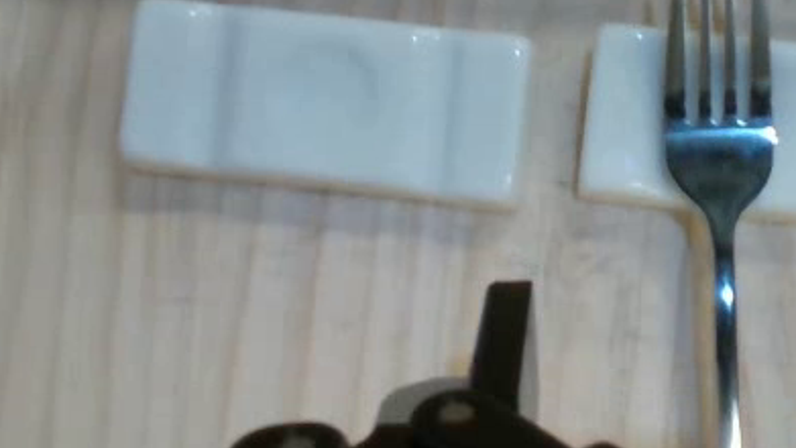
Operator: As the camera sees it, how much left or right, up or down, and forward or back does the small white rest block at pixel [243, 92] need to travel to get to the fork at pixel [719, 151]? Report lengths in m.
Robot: Right: 0.119 m, down: 0.014 m and back: 0.019 m.
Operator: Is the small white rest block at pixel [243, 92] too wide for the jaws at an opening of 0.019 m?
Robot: Yes.
